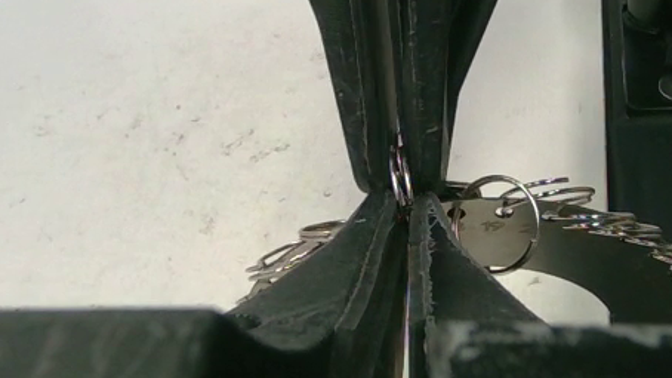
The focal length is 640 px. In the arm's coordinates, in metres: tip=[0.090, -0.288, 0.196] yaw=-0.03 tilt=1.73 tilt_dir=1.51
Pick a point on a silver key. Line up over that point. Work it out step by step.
Silver key: pixel (489, 226)
Where the gripper would land: (406, 201)
Offset right in the picture ≈ 0.017 m
Offset up in the picture ≈ 0.001 m
Picture right, in the arm's axes = (cos(yaw), sin(yaw)) = (cos(-0.03), sin(-0.03)) = (1.000, -0.030)
Picture up, in the arm's axes = (-sin(yaw), cos(yaw)) = (0.030, 1.000)
Move = offset right × picture right + offset up × picture up = 0.017 × (1.000, -0.030) + 0.001 × (0.030, 1.000) = (0.017, 0.000) m
Target = tip + move = (0.090, -0.288) + (0.017, 0.000) = (0.107, -0.288) m
Length of the move = √(0.017² + 0.000²) = 0.017 m
Lined up before the move (within 0.02 m)? 0.017 < 0.02, so yes
